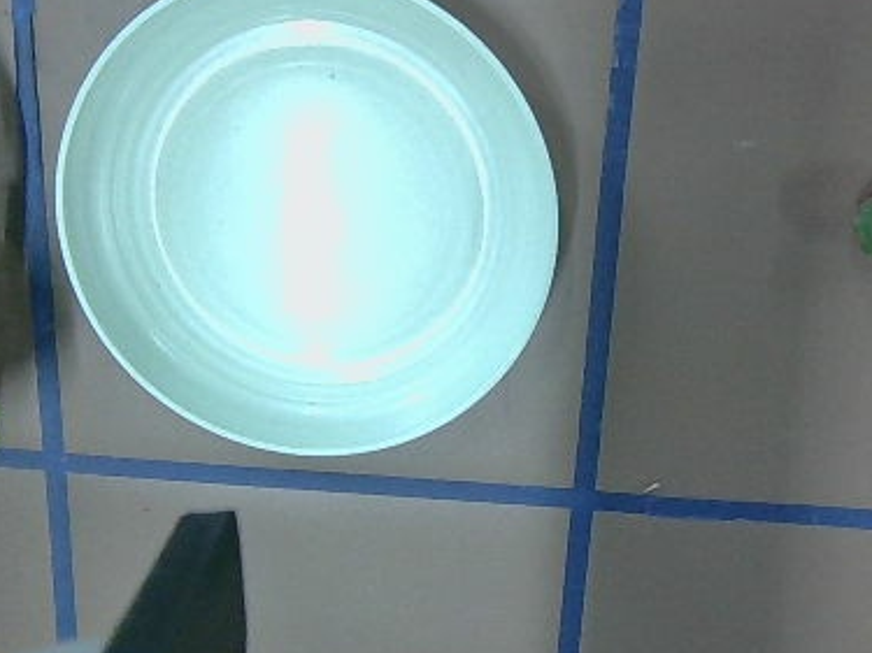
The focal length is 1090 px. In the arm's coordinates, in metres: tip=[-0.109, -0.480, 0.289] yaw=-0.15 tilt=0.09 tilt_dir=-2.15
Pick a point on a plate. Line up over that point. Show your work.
Plate: at (308, 198)
Going straight down, the gripper lands at: (558, 160)
Error right in the picture ≈ -0.100 m
Error up in the picture ≈ -0.013 m
Picture right, in the arm's axes = (cos(yaw), sin(yaw)) = (cos(-0.15), sin(-0.15)) = (0.989, -0.149)
Picture up, in the arm's axes = (-sin(yaw), cos(yaw)) = (0.149, 0.989)
Move = error right * picture right + error up * picture up = -0.100 * (0.989, -0.149) + (-0.013) * (0.149, 0.989) = (-0.101, 0.002) m
New position = tip + move = (-0.109, -0.480) + (-0.101, 0.002) = (-0.210, -0.478) m
Length of the move = sqrt((-0.101)^2 + 0.002^2) = 0.101 m
Lined up before the move (within 0.02 m)? 0.101 >= 0.02, so no
